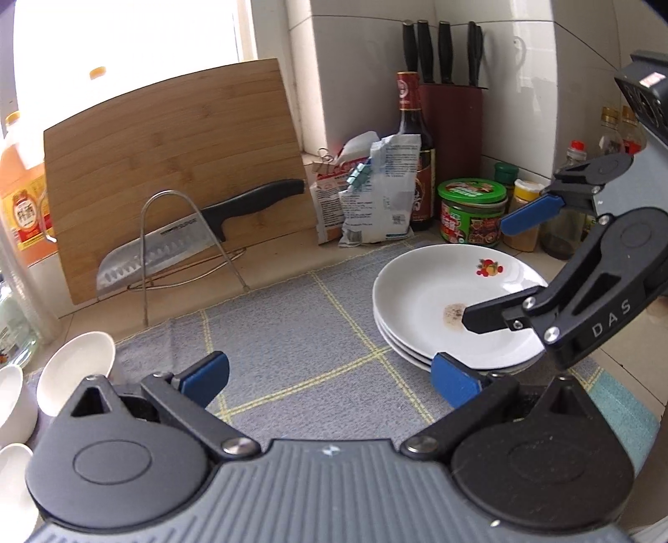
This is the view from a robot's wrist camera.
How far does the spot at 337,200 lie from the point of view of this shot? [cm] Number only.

44.0

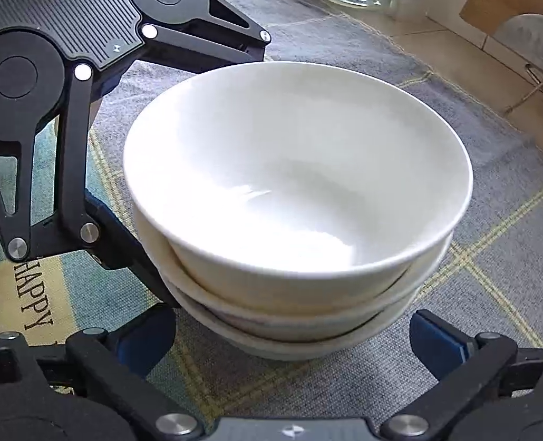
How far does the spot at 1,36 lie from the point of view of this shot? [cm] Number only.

10.1

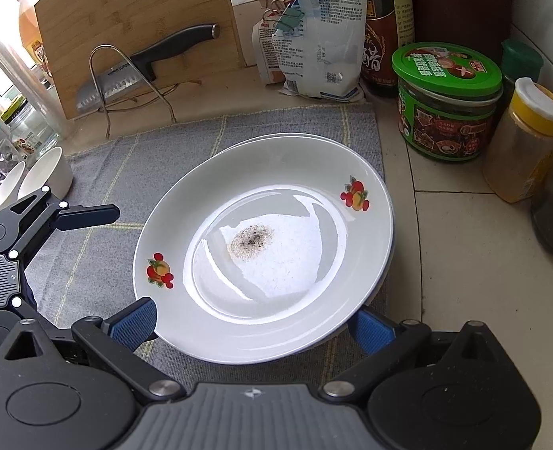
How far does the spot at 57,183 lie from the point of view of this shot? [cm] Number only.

33.9

